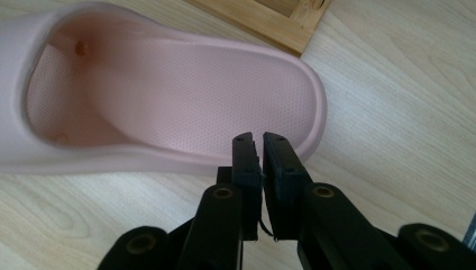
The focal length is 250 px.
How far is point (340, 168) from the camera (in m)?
0.169
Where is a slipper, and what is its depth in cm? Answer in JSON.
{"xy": [133, 95], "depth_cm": 15.6}
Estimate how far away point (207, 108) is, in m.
0.148
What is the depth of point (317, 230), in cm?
6.0
